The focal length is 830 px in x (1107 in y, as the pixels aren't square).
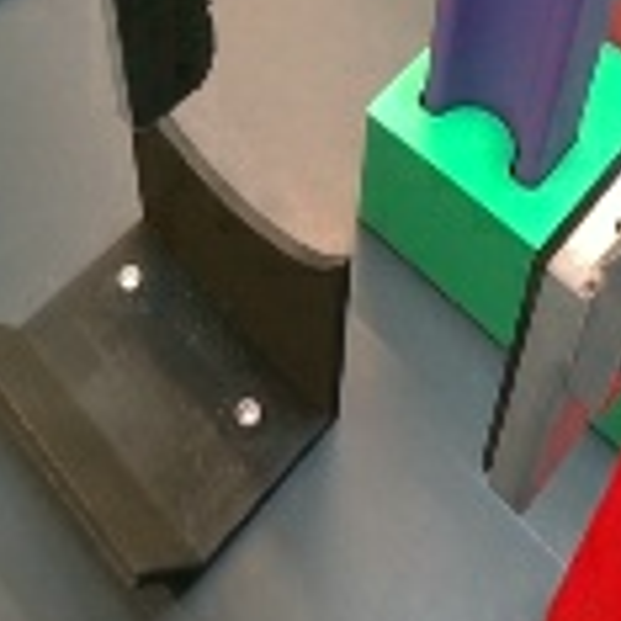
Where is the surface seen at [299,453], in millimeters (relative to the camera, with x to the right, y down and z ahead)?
(-4, 44, 333)

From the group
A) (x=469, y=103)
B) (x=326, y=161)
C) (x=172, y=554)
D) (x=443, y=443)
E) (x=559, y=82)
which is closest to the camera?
(x=172, y=554)

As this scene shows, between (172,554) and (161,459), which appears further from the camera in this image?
(161,459)

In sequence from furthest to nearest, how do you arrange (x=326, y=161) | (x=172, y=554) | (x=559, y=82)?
(x=326, y=161) > (x=559, y=82) > (x=172, y=554)

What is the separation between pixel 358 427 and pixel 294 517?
0.137ft

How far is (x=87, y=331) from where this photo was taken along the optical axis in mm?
356

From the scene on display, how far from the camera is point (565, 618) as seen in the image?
0.279m

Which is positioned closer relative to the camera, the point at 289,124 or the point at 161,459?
the point at 161,459

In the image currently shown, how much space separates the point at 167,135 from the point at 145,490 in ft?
0.351

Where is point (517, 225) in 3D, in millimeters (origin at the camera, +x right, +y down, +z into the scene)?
(82, -25, 335)

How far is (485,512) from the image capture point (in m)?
0.328

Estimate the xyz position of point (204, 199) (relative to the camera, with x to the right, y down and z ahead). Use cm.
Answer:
(-4.3, -3.3, 33.5)

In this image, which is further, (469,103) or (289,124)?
(289,124)

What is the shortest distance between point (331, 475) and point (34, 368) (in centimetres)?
12.5

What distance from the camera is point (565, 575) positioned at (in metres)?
0.286

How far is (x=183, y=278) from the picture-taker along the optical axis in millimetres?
372

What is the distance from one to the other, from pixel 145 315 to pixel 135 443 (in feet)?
0.163

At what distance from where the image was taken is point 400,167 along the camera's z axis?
365 millimetres

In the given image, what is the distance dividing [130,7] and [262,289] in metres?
0.178

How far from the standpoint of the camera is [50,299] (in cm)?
36.4

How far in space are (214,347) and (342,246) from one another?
0.077 metres

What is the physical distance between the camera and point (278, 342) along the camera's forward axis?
0.342 meters

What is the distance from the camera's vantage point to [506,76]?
349 millimetres
